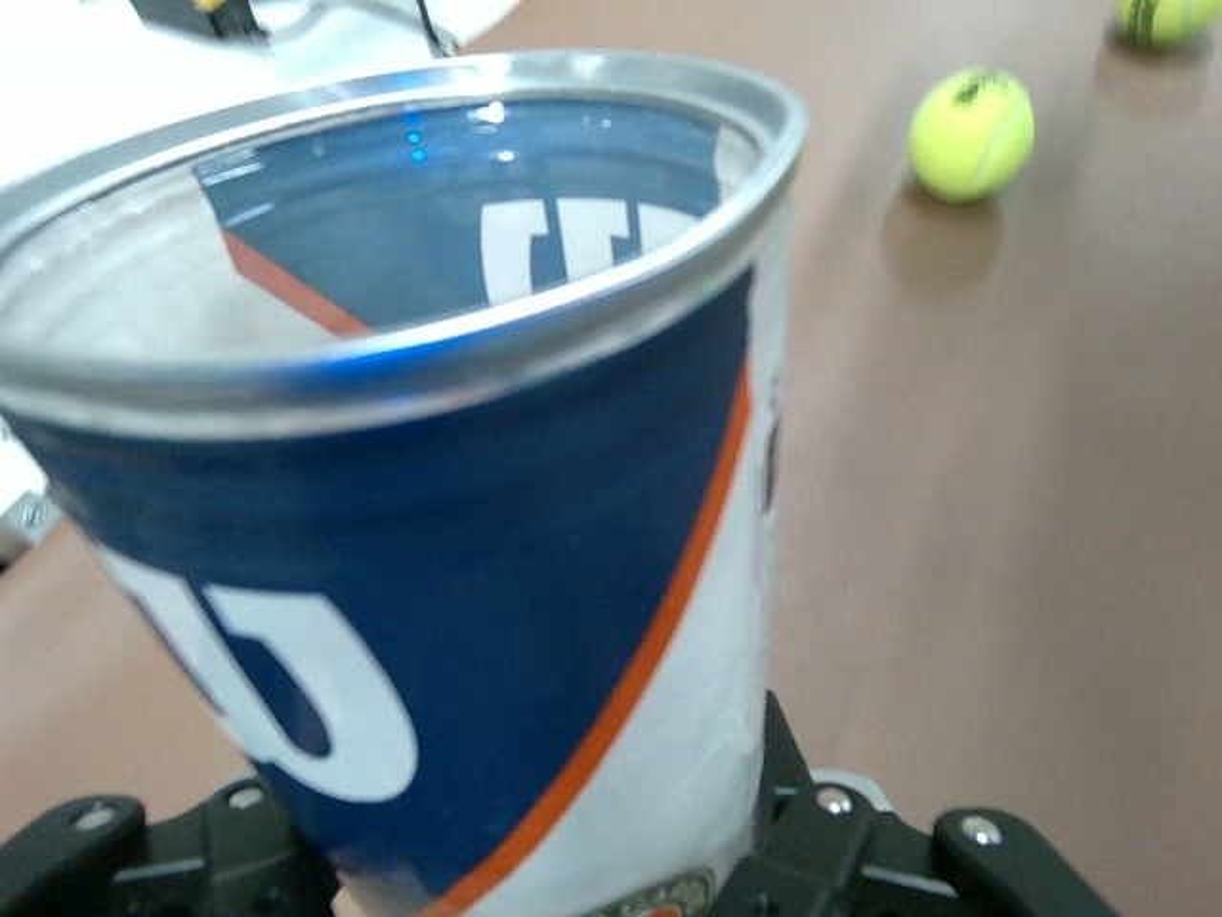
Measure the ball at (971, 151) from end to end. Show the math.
Real span ≈ 7.7 cm
Edge pixels: (971, 69), (971, 201)
Span in pixels = 201 − 69 = 132 px
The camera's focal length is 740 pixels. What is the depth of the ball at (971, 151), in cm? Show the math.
Distance from the camera = focal length × real span ÷ span in pixels = 740 × 7.7 ÷ 132 = 43.2 cm
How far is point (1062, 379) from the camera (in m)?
0.384
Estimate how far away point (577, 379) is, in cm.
6.5
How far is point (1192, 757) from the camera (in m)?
0.287
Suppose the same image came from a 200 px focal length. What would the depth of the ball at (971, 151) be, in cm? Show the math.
Distance from the camera = focal length × real span ÷ span in pixels = 200 × 7.7 ÷ 132 = 11.7 cm
